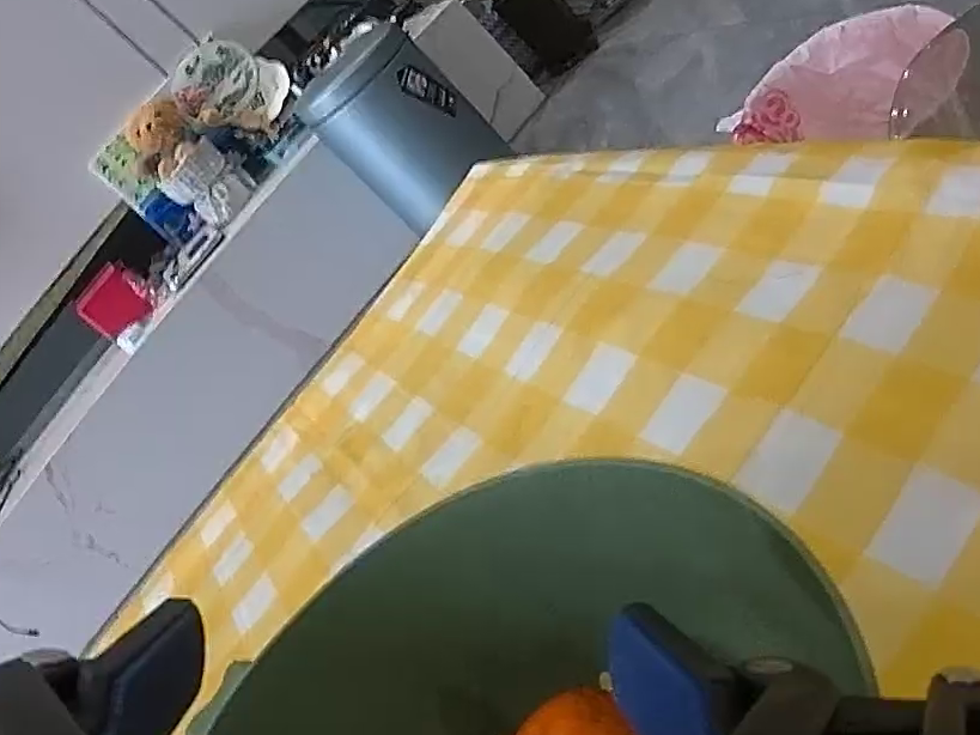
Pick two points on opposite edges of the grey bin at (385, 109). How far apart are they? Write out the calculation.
Real span ≈ 22.6 cm
Edges: (354, 170), (448, 81)
Span in the image = √((448 - 354)² + (170 - 81)²) = 129 px
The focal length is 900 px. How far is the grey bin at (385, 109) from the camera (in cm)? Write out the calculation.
Depth = focal length · real span / span in the image = 900 · 22.6 / 129 = 157.7 cm
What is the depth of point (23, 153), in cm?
167.6
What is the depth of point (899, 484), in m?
0.223
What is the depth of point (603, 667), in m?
0.242
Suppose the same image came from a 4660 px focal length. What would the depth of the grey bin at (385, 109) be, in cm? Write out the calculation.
Depth = focal length · real span / span in the image = 4660 · 22.6 / 129 = 816.4 cm
